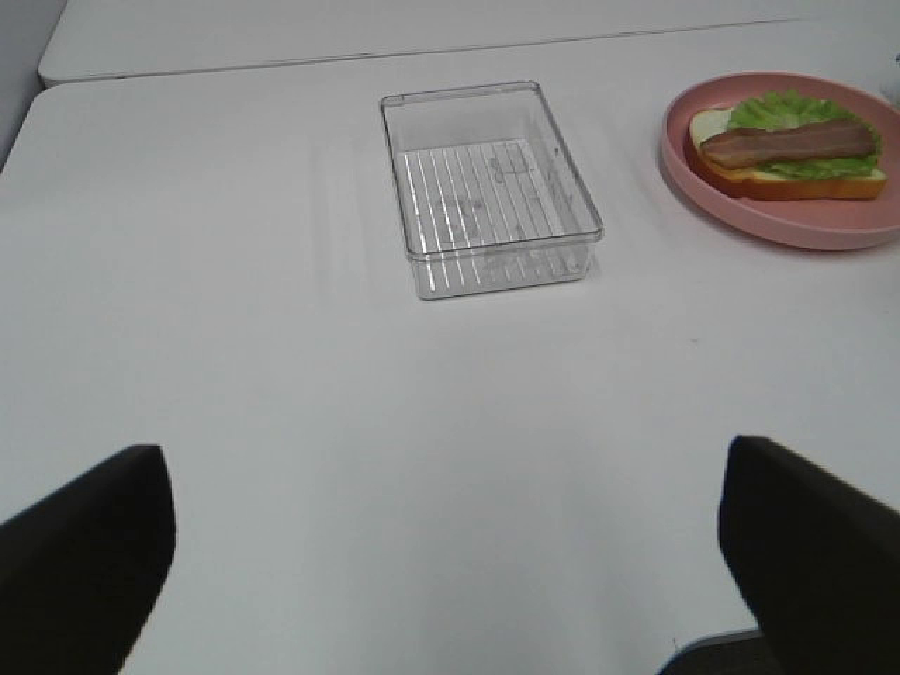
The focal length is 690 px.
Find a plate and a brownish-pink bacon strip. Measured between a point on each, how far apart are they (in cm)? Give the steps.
Plate: at (807, 224), depth ≈ 52.5 cm
Brownish-pink bacon strip: at (738, 148), depth ≈ 53.9 cm
Difference across the image ≈ 7.6 cm
Depth difference = 53.9 - 52.5 = 1.4 cm
Total distance = √(difference across the image² + depth difference²) = √(7.6² + 1.4²) = 7.7 cm
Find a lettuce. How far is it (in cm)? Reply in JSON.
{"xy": [774, 111], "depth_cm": 58.2}
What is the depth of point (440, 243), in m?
0.524
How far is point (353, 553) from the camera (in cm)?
36.8
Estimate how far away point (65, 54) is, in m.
0.703
